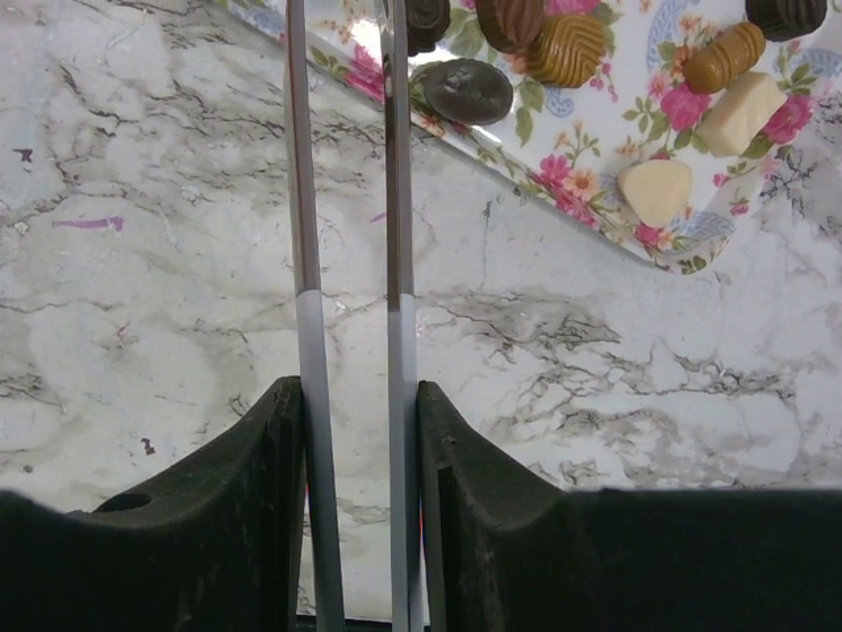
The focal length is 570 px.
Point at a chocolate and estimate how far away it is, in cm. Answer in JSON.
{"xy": [726, 58], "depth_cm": 24.9}
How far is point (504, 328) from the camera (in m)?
0.292
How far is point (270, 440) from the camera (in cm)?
10.0
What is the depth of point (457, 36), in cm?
23.4
